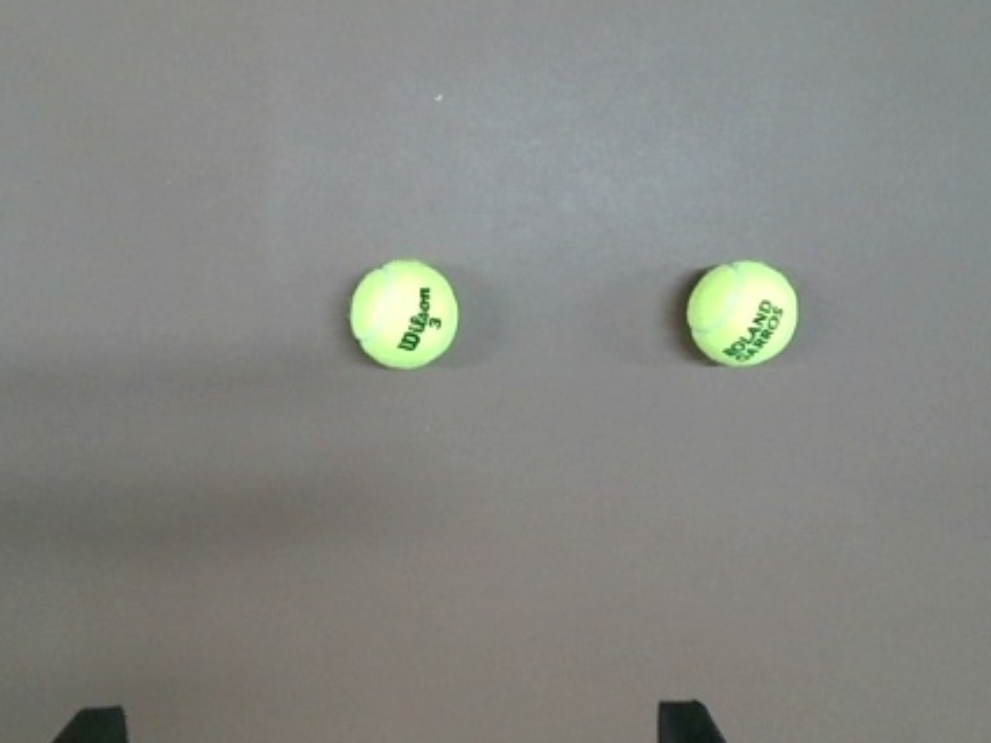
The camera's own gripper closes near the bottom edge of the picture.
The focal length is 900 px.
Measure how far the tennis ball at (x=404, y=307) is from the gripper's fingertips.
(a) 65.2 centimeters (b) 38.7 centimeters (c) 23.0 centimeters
b
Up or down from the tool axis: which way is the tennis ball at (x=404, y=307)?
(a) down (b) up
b
